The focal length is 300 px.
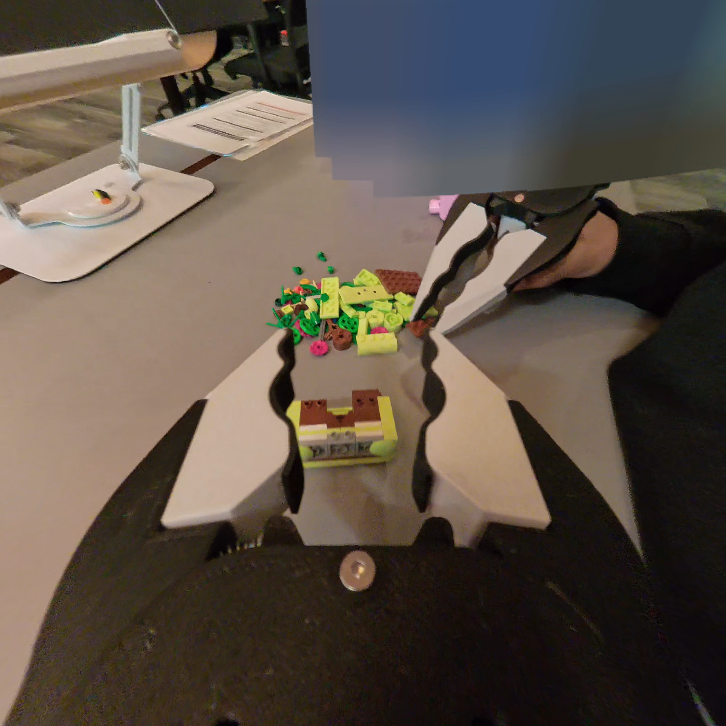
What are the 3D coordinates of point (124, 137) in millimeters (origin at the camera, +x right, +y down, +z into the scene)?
(-277, -262, 354)

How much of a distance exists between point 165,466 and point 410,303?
0.759 ft

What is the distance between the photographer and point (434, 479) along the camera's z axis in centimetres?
7.0

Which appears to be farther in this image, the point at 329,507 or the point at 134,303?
the point at 134,303

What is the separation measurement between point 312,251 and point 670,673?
0.34 metres

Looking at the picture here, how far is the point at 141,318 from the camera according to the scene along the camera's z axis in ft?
0.86

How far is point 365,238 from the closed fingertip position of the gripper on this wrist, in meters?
0.23

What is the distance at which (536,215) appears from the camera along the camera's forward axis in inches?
8.30

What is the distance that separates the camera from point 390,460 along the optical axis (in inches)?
7.75

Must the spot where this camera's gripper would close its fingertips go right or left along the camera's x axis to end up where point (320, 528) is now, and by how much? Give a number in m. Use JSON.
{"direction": "left", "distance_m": 0.024}

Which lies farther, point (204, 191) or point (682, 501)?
point (204, 191)

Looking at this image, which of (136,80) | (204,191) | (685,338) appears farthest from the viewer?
(204,191)

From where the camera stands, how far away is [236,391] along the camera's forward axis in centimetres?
9.5

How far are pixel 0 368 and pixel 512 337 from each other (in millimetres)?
405

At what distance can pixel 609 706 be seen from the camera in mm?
38

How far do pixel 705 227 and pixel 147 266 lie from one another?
1.664 feet

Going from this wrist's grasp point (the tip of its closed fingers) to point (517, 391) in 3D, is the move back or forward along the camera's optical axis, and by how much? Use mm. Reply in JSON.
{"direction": "forward", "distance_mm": 82}

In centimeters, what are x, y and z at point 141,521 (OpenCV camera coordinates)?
(-4.4, 3.1, 6.1)

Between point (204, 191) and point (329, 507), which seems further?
point (204, 191)

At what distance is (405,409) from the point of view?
22.2 centimetres

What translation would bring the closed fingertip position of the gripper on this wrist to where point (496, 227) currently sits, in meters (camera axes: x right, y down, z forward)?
(0.111, -0.098, 0.101)

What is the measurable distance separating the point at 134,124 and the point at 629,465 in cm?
55.1

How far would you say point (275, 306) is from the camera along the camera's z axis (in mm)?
278

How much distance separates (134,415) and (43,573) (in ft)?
0.29

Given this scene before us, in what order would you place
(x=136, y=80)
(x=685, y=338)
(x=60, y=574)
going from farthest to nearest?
(x=136, y=80) > (x=685, y=338) > (x=60, y=574)

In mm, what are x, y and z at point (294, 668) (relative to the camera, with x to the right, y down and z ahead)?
(-9, 40, 40)

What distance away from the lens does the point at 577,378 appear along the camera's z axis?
0.802ft
